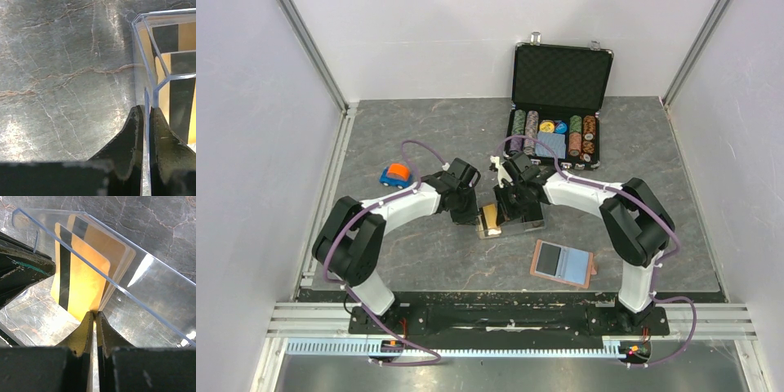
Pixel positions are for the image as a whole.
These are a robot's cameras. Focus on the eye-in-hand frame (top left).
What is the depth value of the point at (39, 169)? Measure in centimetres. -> 3.6
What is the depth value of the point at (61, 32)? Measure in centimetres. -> 13.8
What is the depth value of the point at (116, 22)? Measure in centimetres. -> 13.9
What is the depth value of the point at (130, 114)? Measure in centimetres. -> 13.3
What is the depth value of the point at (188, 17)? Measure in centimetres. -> 13.5
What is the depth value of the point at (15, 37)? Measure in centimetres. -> 13.6
